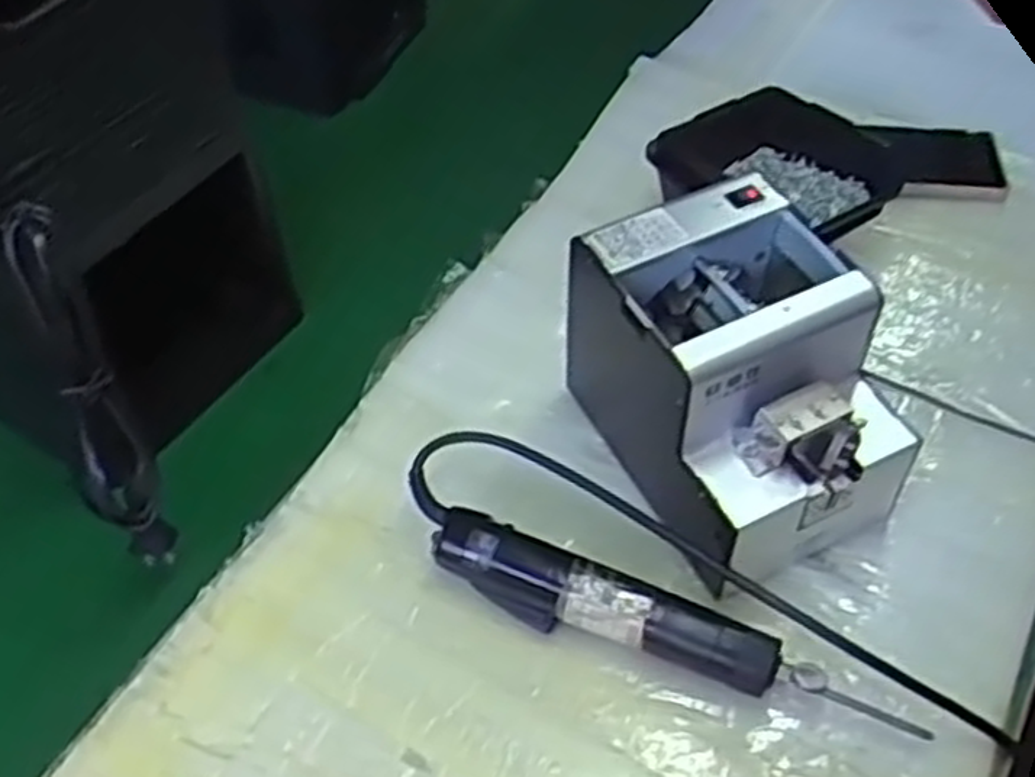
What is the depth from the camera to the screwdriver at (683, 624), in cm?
58.2
